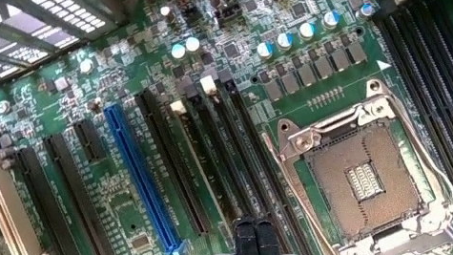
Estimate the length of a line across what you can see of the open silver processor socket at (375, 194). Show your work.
Actual size ≈ 8.5 cm
Endpoints: (334, 115), (405, 252)
Apparent size = √((405 - 334)² + (252 - 115)²) = 154 px
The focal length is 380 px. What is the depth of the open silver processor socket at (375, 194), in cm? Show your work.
Distance from the camera = focal length × actual size / apparent size = 380 × 8.5 / 154 = 21.0 cm
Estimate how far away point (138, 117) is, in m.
0.225
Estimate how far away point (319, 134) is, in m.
0.214
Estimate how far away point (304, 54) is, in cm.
21.7
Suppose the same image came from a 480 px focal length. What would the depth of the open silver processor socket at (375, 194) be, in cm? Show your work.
Distance from the camera = focal length × actual size / apparent size = 480 × 8.5 / 154 = 26.5 cm
